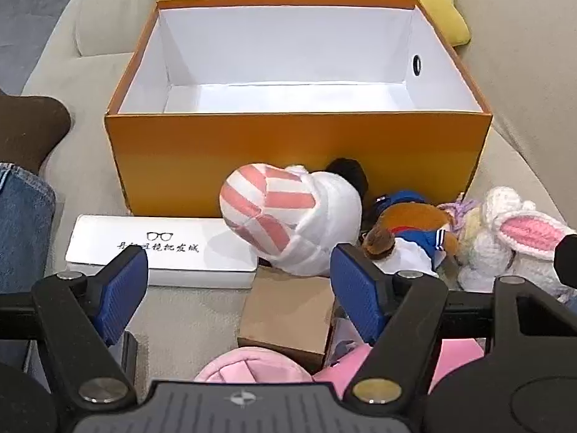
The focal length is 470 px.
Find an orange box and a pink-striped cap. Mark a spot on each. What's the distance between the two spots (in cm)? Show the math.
Orange box: pixel (302, 157), depth ~ 34.8 cm
Pink-striped cap: pixel (289, 220), depth ~ 29.9 cm
Difference across the image ~ 4.2 cm
Depth difference = 34.8 - 29.9 = 4.9 cm
Straight-line distance = sqrt(difference across the image**2 + depth difference**2) = sqrt(4.2**2 + 4.9**2) = 6.5 cm
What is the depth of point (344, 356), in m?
0.280
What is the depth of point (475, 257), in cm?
30.7
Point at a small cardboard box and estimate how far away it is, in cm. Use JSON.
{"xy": [286, 314], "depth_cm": 29.8}
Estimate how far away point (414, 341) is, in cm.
7.2
